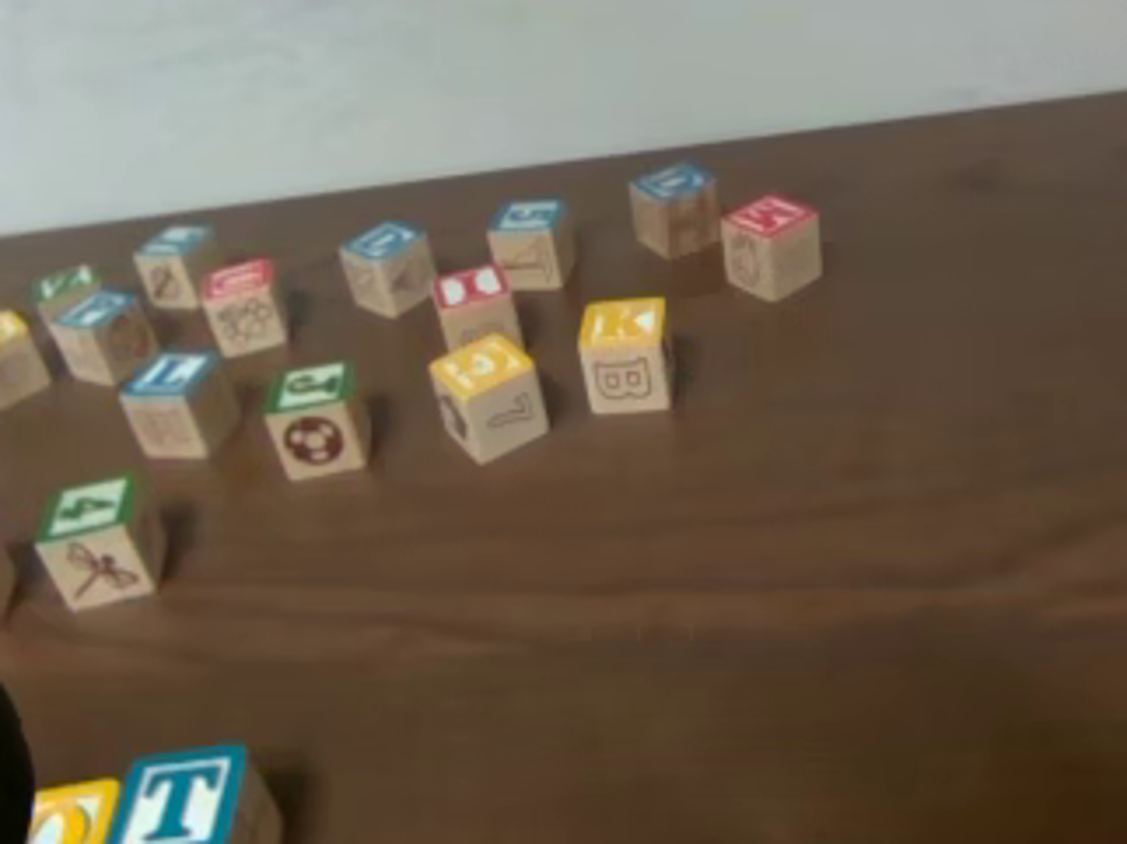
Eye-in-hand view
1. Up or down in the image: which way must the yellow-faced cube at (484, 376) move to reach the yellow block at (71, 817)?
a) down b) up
a
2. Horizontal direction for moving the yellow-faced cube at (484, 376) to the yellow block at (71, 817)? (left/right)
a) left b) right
a
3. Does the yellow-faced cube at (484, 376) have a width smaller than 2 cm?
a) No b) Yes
a
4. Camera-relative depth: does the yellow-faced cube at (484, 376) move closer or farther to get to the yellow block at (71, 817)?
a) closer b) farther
a
